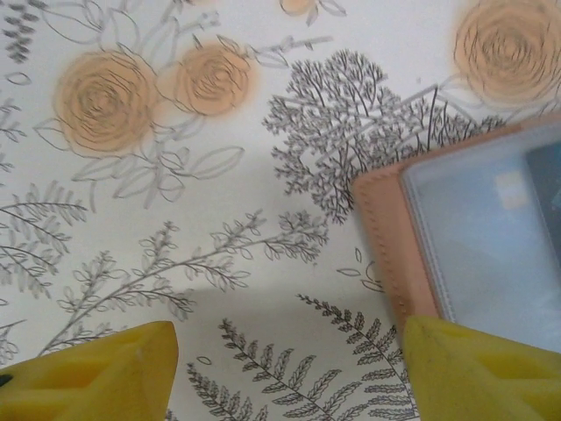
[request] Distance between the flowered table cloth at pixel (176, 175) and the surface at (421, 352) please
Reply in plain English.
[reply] approx 96 millimetres
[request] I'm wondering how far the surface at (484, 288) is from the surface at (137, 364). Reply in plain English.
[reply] Best guess: 105 millimetres.
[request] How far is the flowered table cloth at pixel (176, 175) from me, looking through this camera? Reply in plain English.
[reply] 124 millimetres, roughly.
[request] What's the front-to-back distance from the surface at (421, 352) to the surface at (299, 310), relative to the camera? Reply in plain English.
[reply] Depth difference is 37 millimetres.
